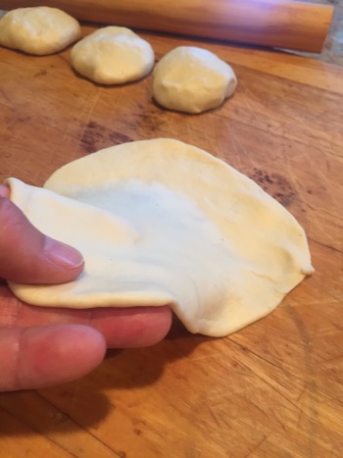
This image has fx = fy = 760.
Physically, the pale dough at column 167, row 235 is about 13.2 centimeters in length.
The actual length of the round dough ball at column 113, row 56 is close to 4.6 centimeters.
Along the camera's viewing axis, the round dough ball at column 113, row 56 is 42.6 centimeters out.
Taking depth into account, the round dough ball at column 113, row 56 and the pale dough at column 167, row 235 are 14.9 centimeters apart.
